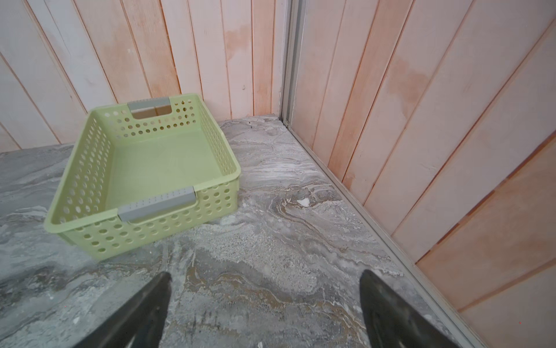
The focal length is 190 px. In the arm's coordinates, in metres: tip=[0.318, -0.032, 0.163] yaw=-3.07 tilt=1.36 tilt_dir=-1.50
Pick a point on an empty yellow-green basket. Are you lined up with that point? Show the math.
Empty yellow-green basket: at (81, 221)
Where the gripper would land if lowered straight down: below the image
Offset right in the image ≈ -0.186 m
Offset up in the image ≈ 0.083 m
Image right, in the arm's axes = (cos(yaw), sin(yaw)) = (cos(-3.07), sin(-3.07)) = (-0.997, -0.072)
Image up, in the arm's axes = (-sin(yaw), cos(yaw)) = (0.072, -0.997)
Move = offset right × image right + offset up × image up = -0.186 × (-0.997, -0.072) + 0.083 × (0.072, -0.997) = (0.191, -0.069) m
Target = tip + move = (0.318, -0.032) + (0.191, -0.069) = (0.509, -0.101) m
Distance to move = √(0.191² + (-0.069)²) = 0.203 m
Lined up (within 0.02 m)? 0.203 ≥ 0.02, so no
